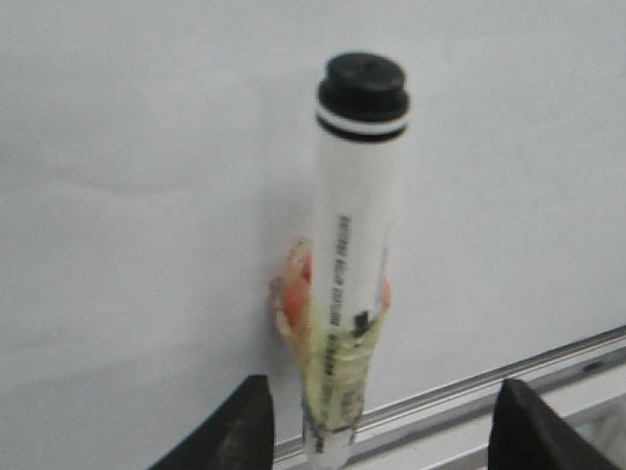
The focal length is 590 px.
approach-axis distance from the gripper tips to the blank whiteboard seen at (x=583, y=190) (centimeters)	7
